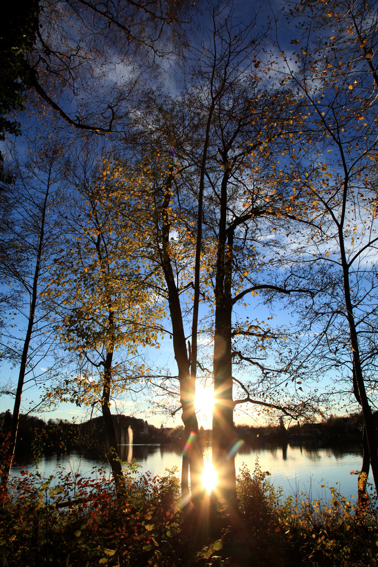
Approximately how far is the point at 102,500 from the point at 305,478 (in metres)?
19.6

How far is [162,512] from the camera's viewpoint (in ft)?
20.6

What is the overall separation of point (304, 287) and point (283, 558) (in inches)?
207

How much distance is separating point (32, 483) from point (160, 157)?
27.5ft

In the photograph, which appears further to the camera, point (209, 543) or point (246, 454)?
point (246, 454)

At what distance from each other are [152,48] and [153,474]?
20318mm

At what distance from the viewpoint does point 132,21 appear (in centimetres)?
576

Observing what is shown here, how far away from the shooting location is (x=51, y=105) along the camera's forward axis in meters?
5.79

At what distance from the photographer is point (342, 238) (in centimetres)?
641

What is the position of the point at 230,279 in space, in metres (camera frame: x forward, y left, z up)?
(8.84, -1.13, 0.11)

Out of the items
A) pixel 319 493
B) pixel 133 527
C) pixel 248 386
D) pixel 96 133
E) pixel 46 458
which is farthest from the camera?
pixel 46 458

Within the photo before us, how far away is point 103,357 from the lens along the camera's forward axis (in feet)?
35.8

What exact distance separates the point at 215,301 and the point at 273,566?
5729mm

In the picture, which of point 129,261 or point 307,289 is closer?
point 307,289

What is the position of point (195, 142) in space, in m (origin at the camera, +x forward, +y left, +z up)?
(8.81, -0.17, 3.88)

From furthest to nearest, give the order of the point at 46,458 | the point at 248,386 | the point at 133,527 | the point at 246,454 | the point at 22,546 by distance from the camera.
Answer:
the point at 246,454
the point at 46,458
the point at 248,386
the point at 133,527
the point at 22,546

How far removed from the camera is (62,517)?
16.2 feet

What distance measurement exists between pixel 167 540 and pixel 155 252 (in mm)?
6535

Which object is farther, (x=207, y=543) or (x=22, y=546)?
(x=207, y=543)

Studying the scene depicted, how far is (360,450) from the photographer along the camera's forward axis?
119 ft

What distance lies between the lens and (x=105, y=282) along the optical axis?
9008 mm

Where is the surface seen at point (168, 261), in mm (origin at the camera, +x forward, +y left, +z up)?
(9281, 584, 630)

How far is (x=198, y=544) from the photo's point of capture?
4.68 m
